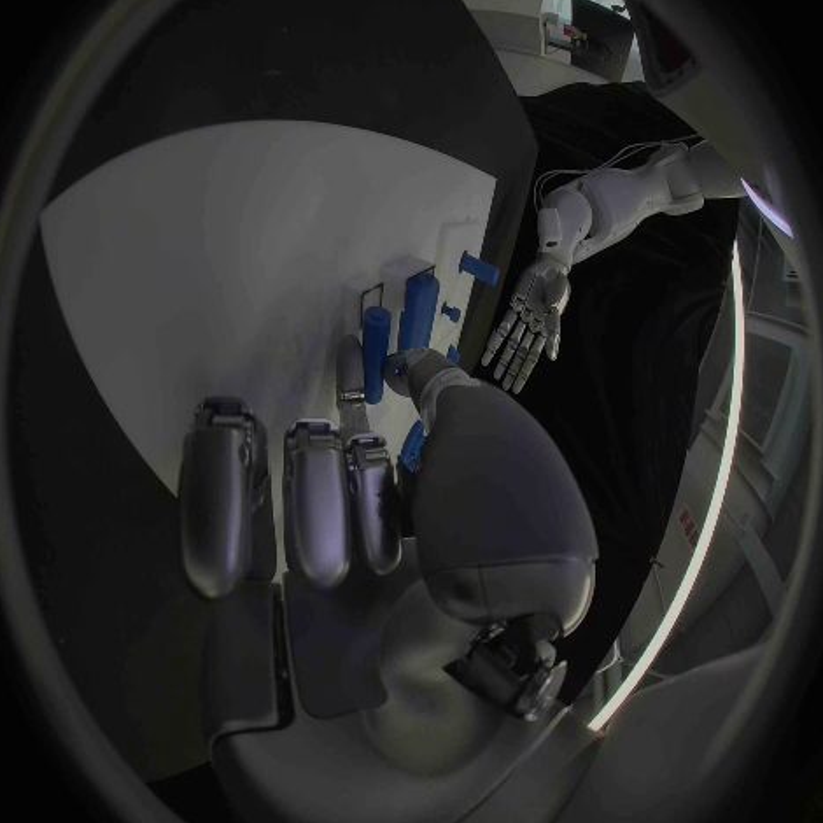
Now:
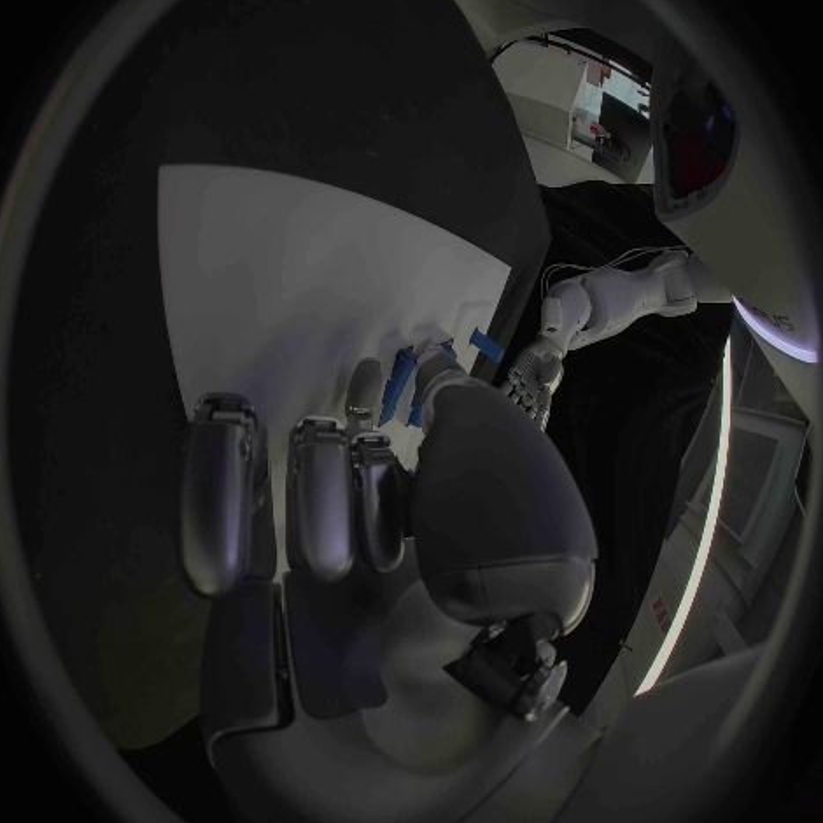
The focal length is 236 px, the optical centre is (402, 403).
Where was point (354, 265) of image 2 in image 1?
[280, 208]
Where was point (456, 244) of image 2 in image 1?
[419, 155]
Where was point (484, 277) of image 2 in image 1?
[464, 192]
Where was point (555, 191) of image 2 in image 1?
[536, 99]
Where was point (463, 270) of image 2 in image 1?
[435, 186]
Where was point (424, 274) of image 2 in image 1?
[383, 197]
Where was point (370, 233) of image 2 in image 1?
[293, 164]
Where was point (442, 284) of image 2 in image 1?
[410, 206]
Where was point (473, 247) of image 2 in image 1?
[444, 158]
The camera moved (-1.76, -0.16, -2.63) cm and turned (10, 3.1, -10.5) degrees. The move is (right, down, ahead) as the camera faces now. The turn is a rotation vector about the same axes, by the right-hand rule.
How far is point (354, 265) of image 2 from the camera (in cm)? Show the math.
In image 1: (280, 208)
Lens distortion: too large to triangulate
Estimated depth: about 10.8 cm
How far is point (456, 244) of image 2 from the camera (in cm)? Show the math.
In image 1: (419, 155)
Lens distortion: too large to triangulate
Estimated depth: about 17.2 cm
